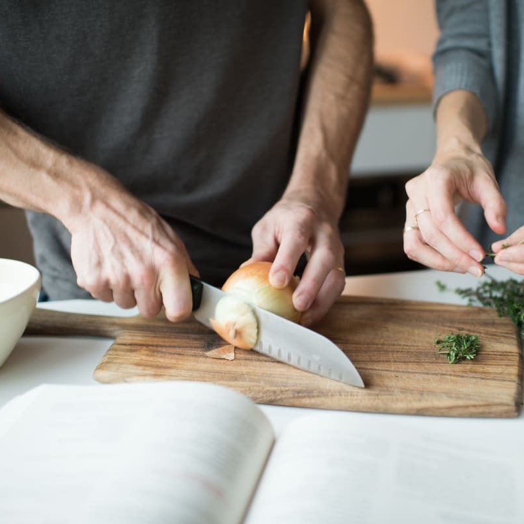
Input: Give an estimate of the overall length of the wooden cutting board.
(A) 17.6 inches
(B) 7.8 inches
(C) 11.7 inches
Output: (A) 17.6 inches
Input: Planning a pinch grasp: is the onion at (247, 298) narrower than the 2 inches finger gap?
(A) No
(B) Yes
Output: (A) No
